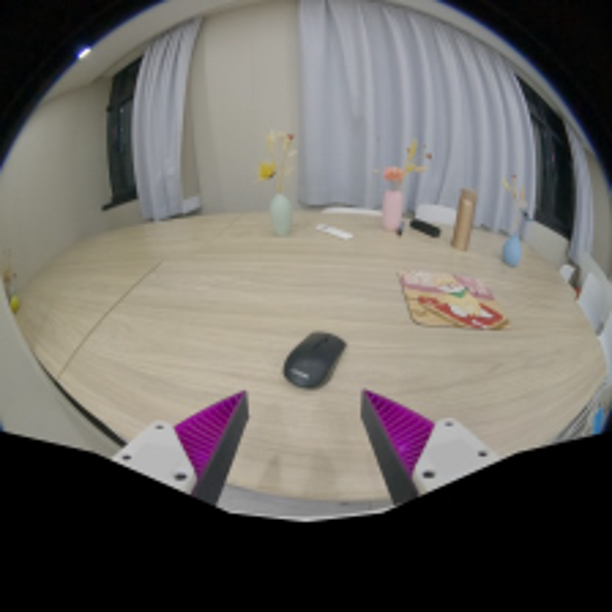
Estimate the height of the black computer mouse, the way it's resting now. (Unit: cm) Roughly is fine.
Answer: 3 cm
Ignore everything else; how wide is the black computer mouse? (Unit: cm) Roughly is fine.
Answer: 5 cm
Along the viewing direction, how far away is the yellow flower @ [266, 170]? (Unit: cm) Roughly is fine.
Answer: 61 cm
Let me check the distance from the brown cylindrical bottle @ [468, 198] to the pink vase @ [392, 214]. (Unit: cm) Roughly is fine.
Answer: 28 cm
